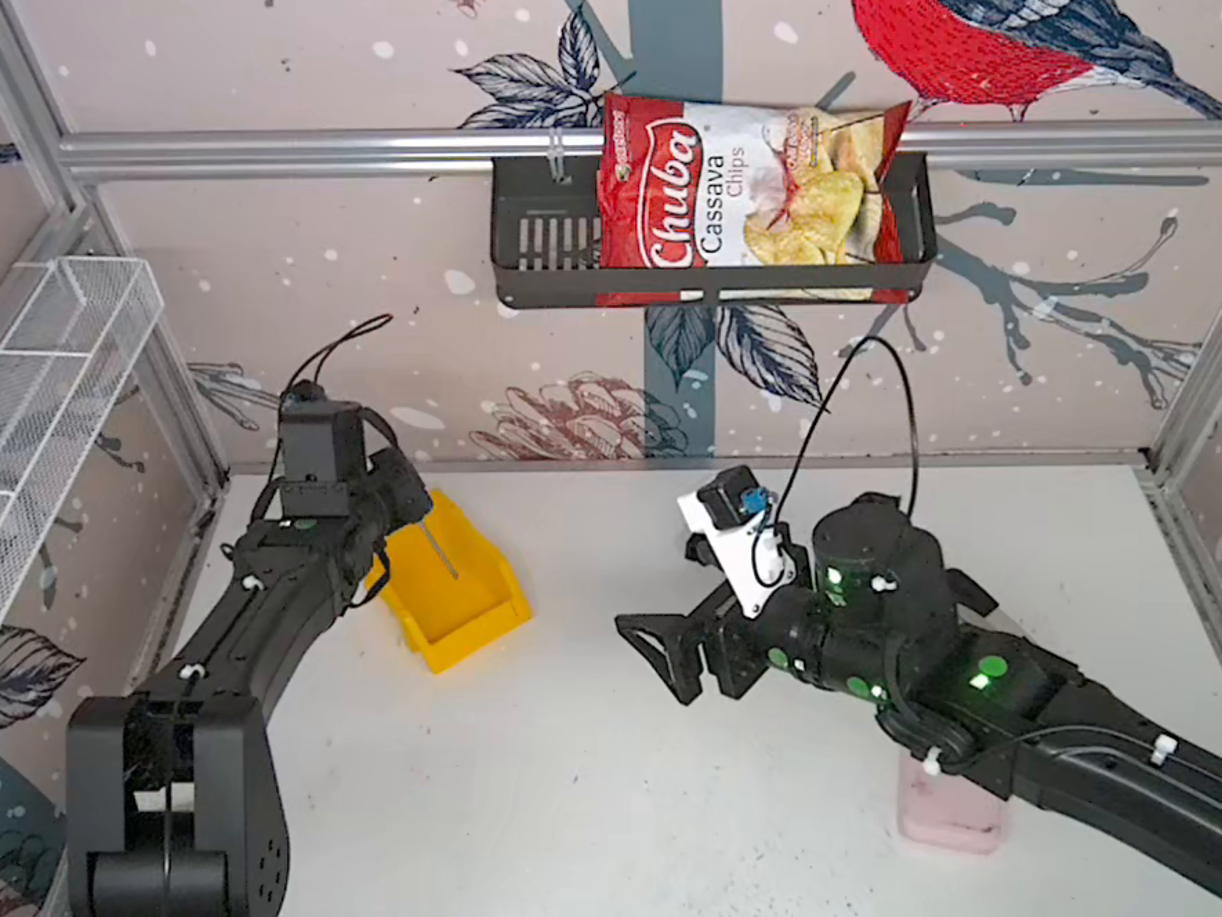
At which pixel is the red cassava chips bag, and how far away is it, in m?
(738, 184), 0.887 m
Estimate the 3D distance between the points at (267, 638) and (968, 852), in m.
0.649
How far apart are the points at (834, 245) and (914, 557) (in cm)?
44.3
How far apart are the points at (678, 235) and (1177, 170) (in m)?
0.519
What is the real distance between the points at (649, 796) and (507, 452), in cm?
50.2
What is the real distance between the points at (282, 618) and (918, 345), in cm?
82.6
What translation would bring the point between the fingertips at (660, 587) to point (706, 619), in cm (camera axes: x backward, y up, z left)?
9.2, -1.7, -2.7
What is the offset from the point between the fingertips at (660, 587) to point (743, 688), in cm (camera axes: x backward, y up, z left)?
6.9, -6.5, -5.4
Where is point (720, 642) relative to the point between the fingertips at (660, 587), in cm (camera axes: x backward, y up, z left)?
10.1, -3.1, -3.6
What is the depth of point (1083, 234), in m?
1.048
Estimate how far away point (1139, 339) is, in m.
1.154
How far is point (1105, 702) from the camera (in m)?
0.541
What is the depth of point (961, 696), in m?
0.554
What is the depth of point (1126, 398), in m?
1.212
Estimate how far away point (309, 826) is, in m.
0.953
